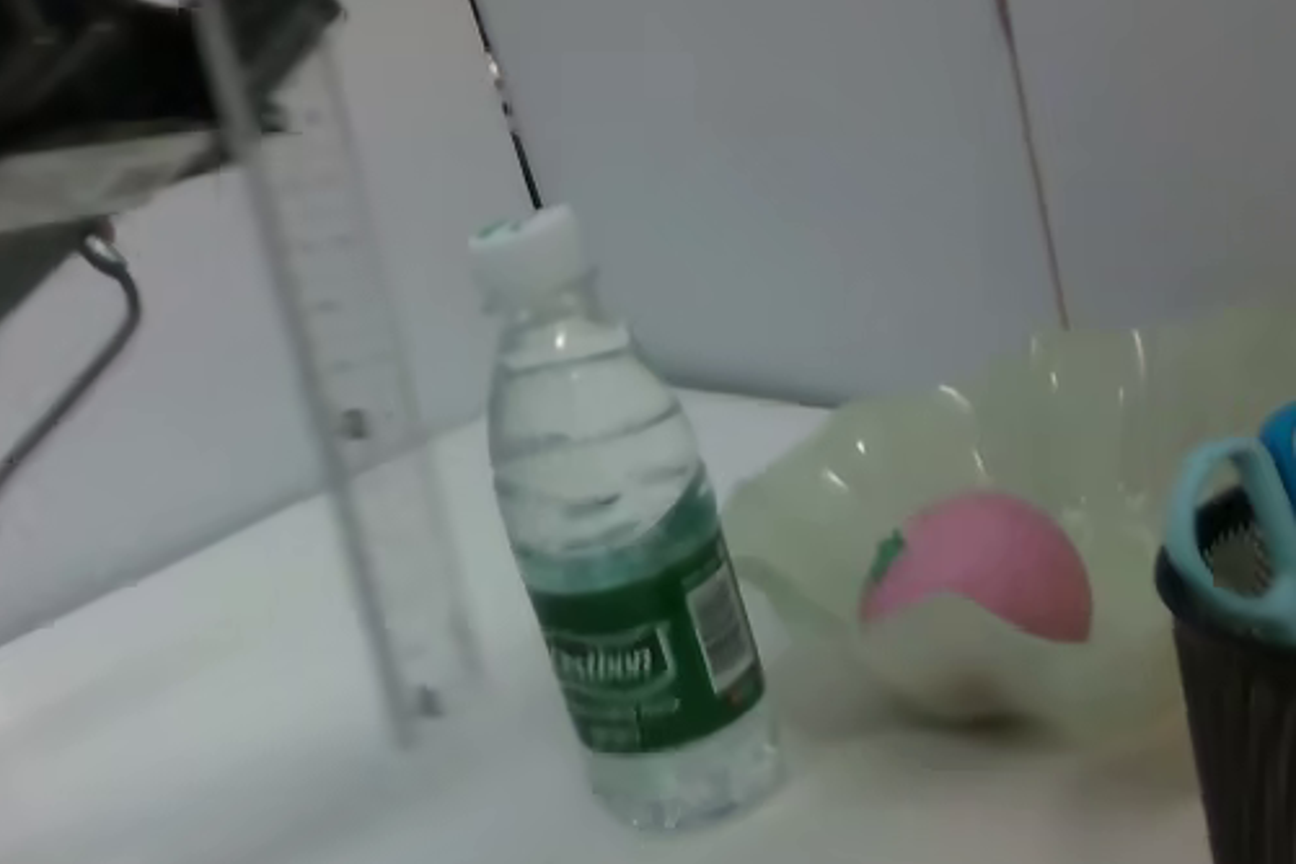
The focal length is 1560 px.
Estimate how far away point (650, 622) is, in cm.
43.0
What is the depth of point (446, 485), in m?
0.842
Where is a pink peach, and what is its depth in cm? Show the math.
Location: (979, 580)
Edge pixels: (899, 553), (1084, 573)
Size in the image = sqrt((1084 - 899)^2 + (573 - 553)^2) = 186 px
Actual size ≈ 5.2 cm
Distance = focal length * actual size / size in the image = 1560 * 5.2 / 186 = 43.6 cm
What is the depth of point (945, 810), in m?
0.430
